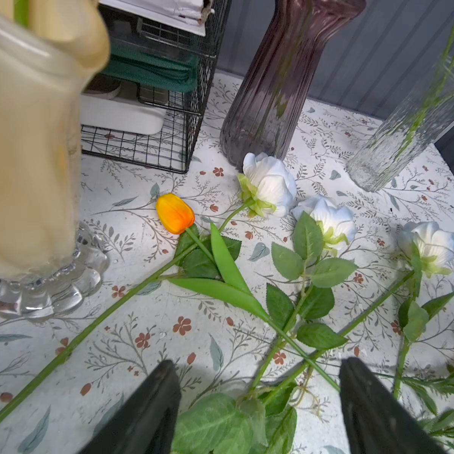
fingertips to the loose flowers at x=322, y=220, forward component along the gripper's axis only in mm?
234

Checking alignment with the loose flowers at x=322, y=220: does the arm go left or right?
right

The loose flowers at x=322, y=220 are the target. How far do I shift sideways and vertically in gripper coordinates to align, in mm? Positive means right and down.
(84, 54)

